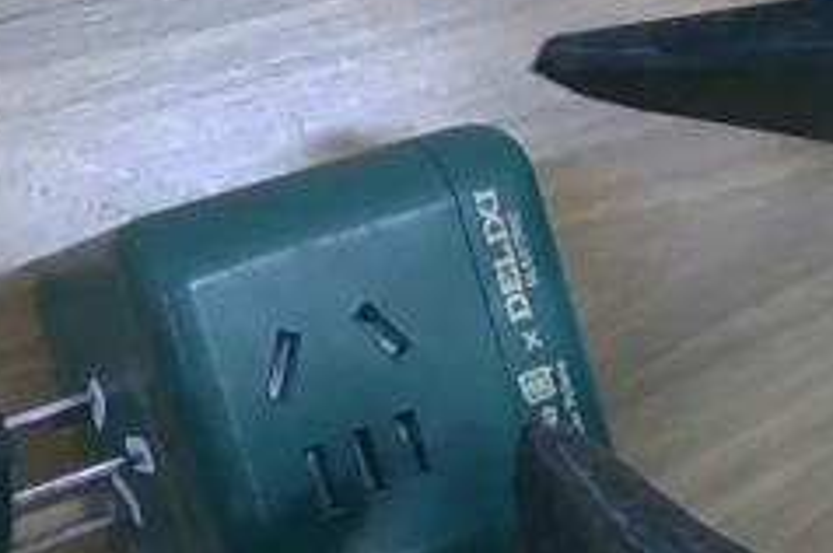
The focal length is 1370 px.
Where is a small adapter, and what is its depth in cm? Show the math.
Pixel: (320, 351)
Endpoints: (113, 469), (579, 331)
Span in pixels = sqrt((579 - 113)^2 + (469 - 331)^2) = 486 px
Actual span: about 6.4 cm
Distance = focal length * actual span / span in pixels = 1370 * 6.4 / 486 = 18.0 cm
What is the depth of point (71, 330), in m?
0.191
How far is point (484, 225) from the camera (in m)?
0.174
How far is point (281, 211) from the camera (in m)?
0.165
